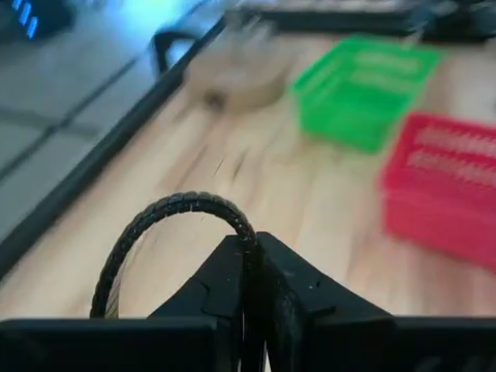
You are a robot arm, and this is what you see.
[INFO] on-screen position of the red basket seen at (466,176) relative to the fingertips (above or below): Above
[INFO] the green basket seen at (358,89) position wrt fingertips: Right: 0.168 m; up: 0.030 m; forward: 0.351 m
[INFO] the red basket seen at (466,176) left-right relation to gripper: Right
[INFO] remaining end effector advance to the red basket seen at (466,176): 0.192 m
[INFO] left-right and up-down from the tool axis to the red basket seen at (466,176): Right: 0.215 m; down: 0.036 m
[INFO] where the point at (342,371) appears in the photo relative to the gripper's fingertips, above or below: Below
